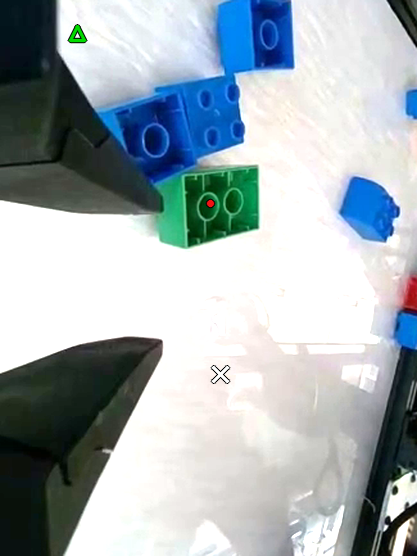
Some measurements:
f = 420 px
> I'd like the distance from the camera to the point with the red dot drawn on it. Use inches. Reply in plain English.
Looks like 7.2 inches.
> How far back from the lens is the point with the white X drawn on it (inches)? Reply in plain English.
Close to 9.8 inches.
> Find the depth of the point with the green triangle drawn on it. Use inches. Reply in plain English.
It's 5.7 inches away.
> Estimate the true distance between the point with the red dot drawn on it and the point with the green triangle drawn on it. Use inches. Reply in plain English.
Around 3.3 inches.
